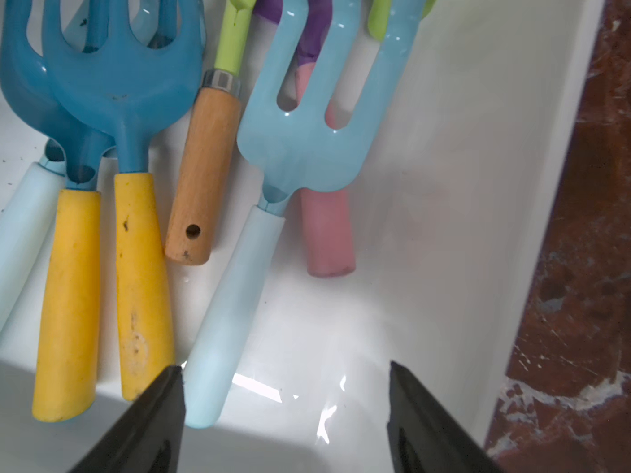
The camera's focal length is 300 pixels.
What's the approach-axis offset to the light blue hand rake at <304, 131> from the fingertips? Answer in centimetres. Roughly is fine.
About 9 cm
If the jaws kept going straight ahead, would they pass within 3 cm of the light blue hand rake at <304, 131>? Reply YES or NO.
NO
